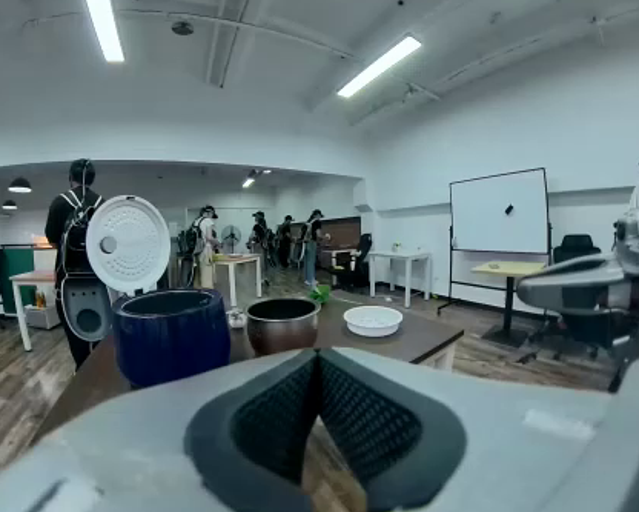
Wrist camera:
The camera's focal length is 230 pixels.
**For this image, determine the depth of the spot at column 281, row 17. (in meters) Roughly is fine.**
approximately 1.72 meters

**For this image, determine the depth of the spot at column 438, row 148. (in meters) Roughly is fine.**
approximately 2.91 meters

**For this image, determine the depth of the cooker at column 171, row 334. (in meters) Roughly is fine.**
approximately 0.41 meters

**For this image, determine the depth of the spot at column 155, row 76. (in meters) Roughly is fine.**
approximately 2.26 meters

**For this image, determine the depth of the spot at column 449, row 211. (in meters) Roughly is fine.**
approximately 3.01 meters

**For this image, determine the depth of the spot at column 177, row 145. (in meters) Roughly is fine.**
approximately 2.62 meters

